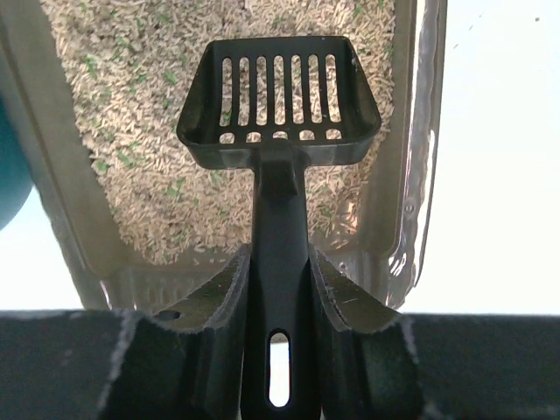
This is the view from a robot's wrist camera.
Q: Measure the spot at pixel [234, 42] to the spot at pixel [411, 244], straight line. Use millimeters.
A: 167 mm
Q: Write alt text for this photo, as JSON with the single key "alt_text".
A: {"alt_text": "A black slotted scoop held above a tray of pale litter pellets with green flecks"}
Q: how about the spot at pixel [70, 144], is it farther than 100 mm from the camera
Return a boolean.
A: true
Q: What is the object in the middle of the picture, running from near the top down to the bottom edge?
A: It is a black slotted litter scoop.
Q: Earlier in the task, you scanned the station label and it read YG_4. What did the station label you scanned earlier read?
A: It read YG_4.
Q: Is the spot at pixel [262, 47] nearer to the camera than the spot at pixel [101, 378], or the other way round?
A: the spot at pixel [101, 378]
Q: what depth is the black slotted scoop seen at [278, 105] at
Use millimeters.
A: 206 mm
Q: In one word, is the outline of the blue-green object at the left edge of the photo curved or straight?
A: Curved
